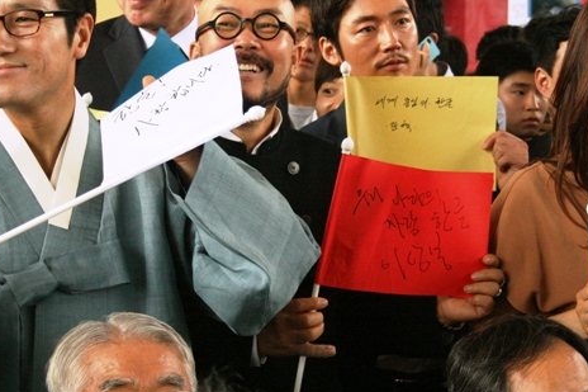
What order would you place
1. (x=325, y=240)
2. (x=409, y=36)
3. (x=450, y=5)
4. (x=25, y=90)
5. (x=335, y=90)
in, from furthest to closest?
1. (x=450, y=5)
2. (x=335, y=90)
3. (x=409, y=36)
4. (x=325, y=240)
5. (x=25, y=90)

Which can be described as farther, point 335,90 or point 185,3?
point 335,90

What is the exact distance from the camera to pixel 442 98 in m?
2.44

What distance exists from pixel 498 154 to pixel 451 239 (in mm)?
370

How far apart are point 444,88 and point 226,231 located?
0.83m

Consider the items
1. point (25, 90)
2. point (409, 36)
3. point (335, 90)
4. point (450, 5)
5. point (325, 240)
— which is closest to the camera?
point (25, 90)

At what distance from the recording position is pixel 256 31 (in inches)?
90.1

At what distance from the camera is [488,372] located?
1877 millimetres

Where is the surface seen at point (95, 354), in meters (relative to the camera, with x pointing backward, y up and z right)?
(-1.68, -0.24, -0.30)

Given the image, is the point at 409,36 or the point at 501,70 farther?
the point at 501,70

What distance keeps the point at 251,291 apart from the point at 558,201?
2.27ft

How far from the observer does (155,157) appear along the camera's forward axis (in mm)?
1718

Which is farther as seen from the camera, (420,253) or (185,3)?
(185,3)

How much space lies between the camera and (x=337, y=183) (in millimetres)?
2198

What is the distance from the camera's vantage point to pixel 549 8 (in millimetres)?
8149

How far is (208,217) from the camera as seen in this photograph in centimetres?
181

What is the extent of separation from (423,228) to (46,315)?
0.80 m

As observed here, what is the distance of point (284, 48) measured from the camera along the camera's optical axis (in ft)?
7.57

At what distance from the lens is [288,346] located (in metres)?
2.12

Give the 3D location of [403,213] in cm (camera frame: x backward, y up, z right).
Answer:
(-222, -4, 22)

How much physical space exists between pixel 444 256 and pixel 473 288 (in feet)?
0.29

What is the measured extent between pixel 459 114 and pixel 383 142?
18 centimetres

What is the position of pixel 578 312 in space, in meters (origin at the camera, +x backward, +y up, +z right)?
(-2.02, -0.22, 0.53)
